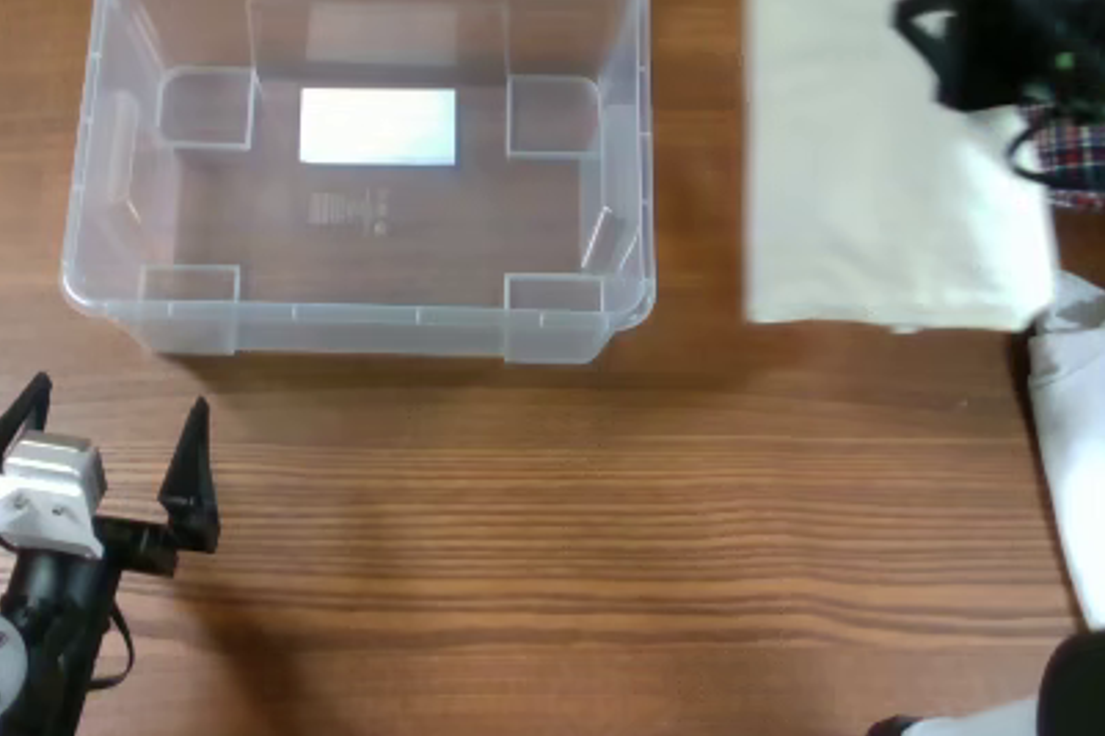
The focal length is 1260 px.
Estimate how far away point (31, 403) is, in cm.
73.8
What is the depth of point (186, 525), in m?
0.701
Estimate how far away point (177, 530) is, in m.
0.706
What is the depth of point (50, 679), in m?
0.621
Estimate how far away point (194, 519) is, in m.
0.701
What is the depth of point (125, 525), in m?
0.729
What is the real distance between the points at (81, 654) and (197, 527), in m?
0.092
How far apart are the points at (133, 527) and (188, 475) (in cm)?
6.0
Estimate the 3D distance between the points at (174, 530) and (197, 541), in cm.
2.0
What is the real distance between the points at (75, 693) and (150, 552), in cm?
8.2
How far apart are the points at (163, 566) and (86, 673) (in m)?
0.071
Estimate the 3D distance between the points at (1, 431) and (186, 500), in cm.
11.9
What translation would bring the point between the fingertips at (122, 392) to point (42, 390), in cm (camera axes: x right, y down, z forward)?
-4.9, -0.2, 0.4
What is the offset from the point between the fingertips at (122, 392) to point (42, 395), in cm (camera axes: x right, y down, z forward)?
-4.9, 0.2, 0.5
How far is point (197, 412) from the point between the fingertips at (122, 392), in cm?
5.2
